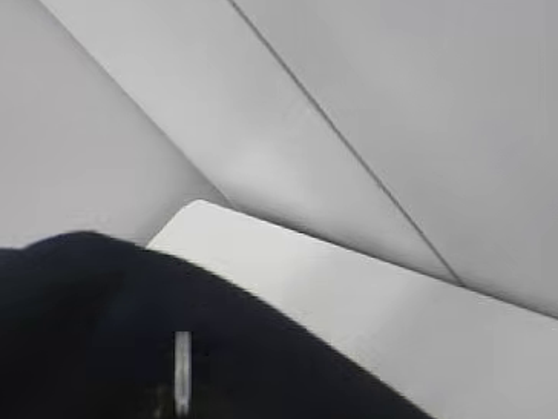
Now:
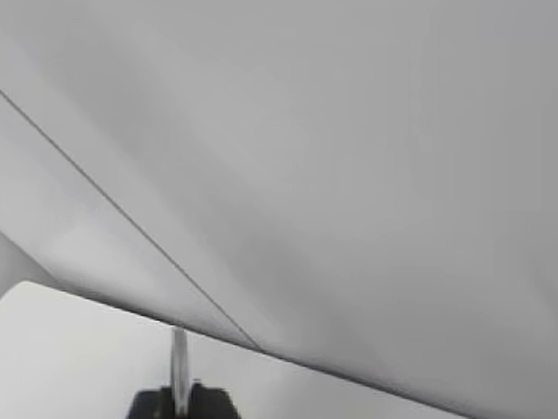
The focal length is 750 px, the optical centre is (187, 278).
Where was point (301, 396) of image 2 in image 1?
[506, 340]
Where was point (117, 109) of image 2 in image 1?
[352, 12]
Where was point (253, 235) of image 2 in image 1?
[487, 159]
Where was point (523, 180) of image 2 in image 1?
out of view
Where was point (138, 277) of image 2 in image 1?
[327, 201]
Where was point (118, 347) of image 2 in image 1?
[295, 272]
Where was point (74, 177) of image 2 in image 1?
[279, 90]
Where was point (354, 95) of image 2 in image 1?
out of view
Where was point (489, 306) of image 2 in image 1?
out of view
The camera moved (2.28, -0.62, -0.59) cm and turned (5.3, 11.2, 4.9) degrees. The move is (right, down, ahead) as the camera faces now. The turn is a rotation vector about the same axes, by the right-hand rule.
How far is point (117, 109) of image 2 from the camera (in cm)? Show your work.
Match in image 1: (352, 12)
Lens distortion: small
With the camera's turn undone = (352, 12) rotated by (-5.3, -11.2, -4.9) degrees = (181, 86)
Disparity in x = 181 - 117 = 64 px
Pixels from centre = 181 - 187 = -6 px
Depth = (focal length · move right - pixels from centre · move ahead) / disparity = (750 · 2.28 - (-6) · (-0.59)) / 64 = (1710 - 3.54) / 64 = 1706.46 / 64 = 26.7 cm
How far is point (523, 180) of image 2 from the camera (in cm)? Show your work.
Match in image 1: out of view, so can't triangulate
Estimated depth ≈ 16.1 cm
